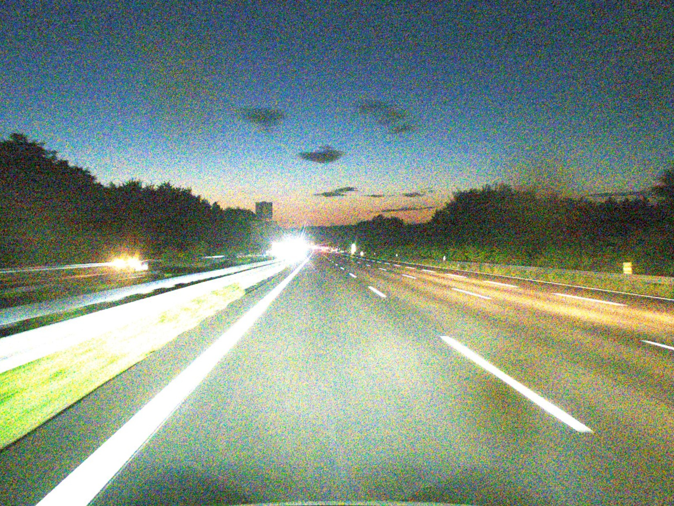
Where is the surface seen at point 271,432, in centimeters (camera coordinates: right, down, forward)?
(-57, 147, 584)

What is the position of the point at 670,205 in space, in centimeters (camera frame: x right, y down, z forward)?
(1759, -237, 3616)

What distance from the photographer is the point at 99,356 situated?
862 centimetres

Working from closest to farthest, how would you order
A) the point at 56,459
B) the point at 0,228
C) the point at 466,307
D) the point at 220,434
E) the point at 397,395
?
the point at 56,459 → the point at 220,434 → the point at 397,395 → the point at 466,307 → the point at 0,228

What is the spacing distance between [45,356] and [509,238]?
6051 cm

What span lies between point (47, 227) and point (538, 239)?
52.5 metres

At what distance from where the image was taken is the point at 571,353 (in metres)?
10.8

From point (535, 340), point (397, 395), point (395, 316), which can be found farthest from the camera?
point (395, 316)

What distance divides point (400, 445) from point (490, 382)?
121 inches

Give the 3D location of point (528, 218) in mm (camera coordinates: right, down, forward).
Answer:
(18052, -3144, 64452)

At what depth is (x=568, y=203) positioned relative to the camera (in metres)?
71.1

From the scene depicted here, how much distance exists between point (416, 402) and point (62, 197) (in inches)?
3063

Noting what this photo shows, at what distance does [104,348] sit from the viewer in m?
9.59

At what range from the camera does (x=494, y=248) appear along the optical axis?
69026 mm

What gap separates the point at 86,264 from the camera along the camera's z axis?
6570cm

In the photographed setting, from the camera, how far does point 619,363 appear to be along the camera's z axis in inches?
388

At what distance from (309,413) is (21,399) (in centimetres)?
259

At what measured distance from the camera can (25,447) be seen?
17.2 ft

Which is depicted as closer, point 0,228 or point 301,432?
point 301,432

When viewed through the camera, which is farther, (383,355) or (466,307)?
(466,307)

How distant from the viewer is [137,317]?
1083cm

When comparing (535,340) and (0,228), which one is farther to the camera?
(0,228)

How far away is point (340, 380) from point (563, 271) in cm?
3642
